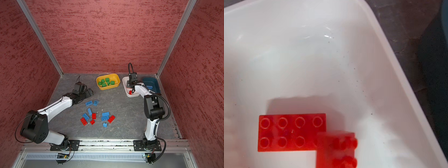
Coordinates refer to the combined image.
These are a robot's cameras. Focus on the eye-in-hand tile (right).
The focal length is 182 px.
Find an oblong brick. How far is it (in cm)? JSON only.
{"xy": [291, 132], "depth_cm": 16.7}
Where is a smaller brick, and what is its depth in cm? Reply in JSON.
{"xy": [335, 162], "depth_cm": 14.6}
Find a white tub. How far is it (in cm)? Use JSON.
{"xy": [232, 58], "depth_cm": 17.9}
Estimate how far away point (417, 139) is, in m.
0.136
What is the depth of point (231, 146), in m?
0.167
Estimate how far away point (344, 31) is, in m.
0.186
